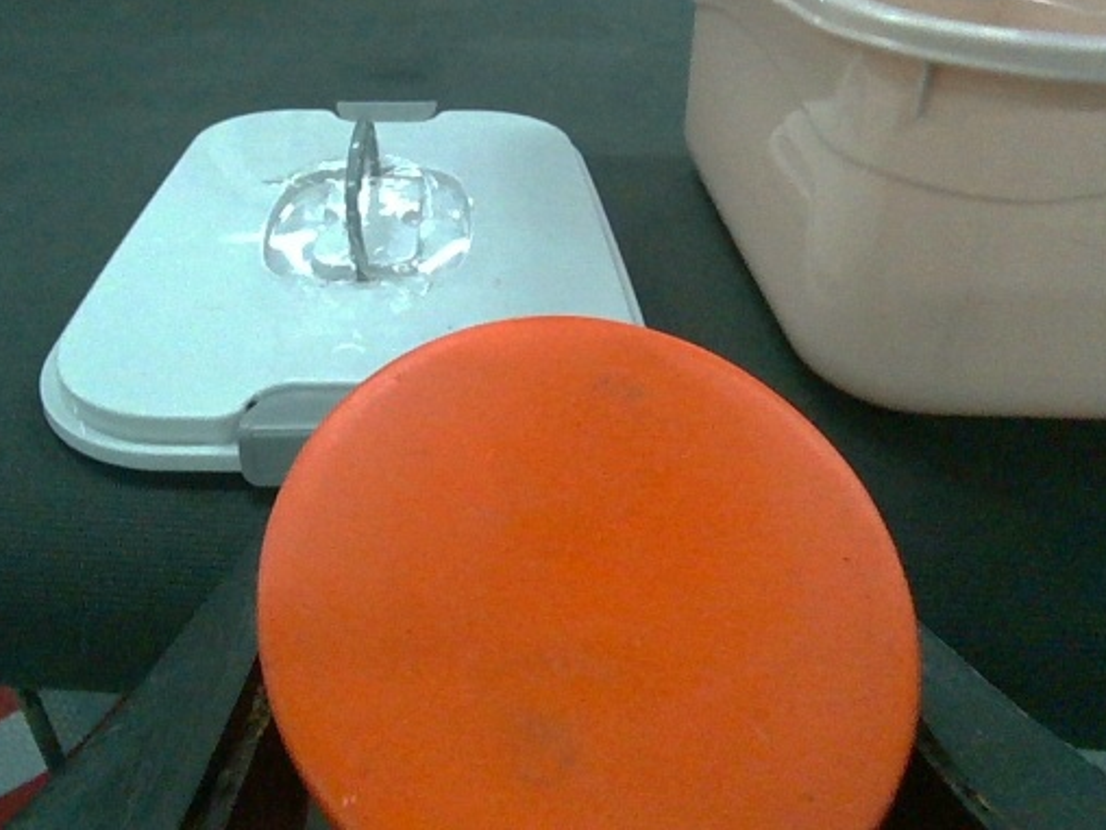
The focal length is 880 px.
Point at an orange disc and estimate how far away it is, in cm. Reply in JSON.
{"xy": [588, 582], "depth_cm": 6.2}
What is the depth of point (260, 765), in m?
0.063
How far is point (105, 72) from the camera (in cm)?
71.6
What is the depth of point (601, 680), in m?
0.059
